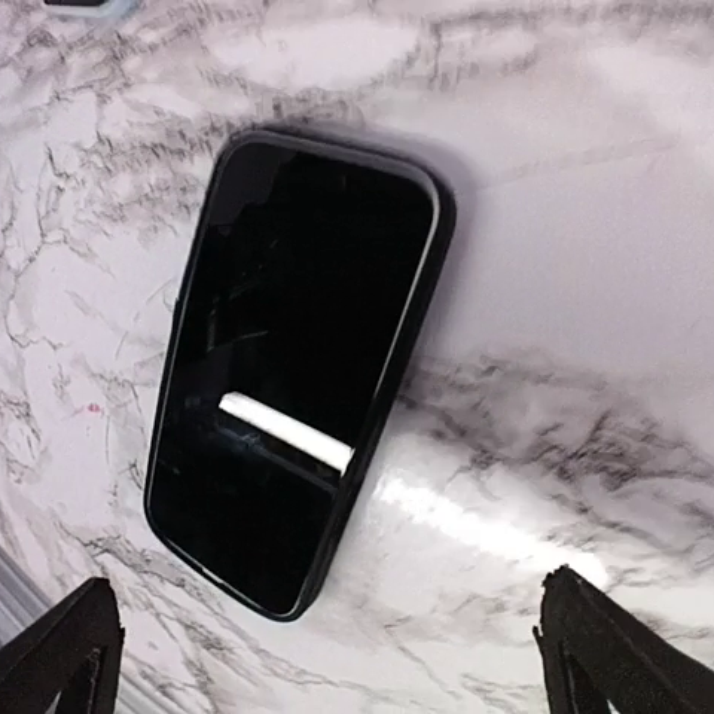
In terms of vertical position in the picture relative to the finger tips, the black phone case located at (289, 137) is further up.
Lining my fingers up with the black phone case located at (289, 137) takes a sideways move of 1.1 cm to the left.
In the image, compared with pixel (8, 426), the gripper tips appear lower.
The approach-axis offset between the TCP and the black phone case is 8.6 cm.
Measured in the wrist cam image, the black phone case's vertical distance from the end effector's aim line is 8.3 cm up.
